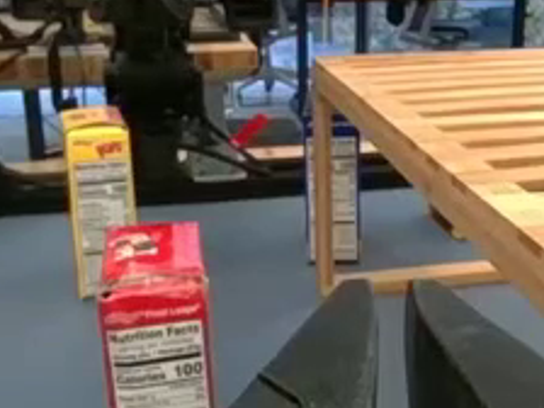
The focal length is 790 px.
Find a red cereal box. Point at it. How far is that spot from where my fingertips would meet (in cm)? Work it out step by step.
Where the fingertips would meet: pixel (405, 324), depth: about 10.9 cm
Red cereal box: pixel (154, 312), depth: about 30.4 cm
Forward = object depth - fingertip depth = 30.4 - 10.9 = 19.5 cm
Right of the fingertips: about -7.7 cm
Down from the fingertips: about 2.9 cm
Total distance = sqrt(forward^2 + right^2 + down^2) = sqrt(19.5^2 + (-7.7)^2 + 2.9^2) = 21.2 cm
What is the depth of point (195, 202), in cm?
82.0
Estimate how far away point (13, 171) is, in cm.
81.7
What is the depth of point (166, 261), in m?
0.323
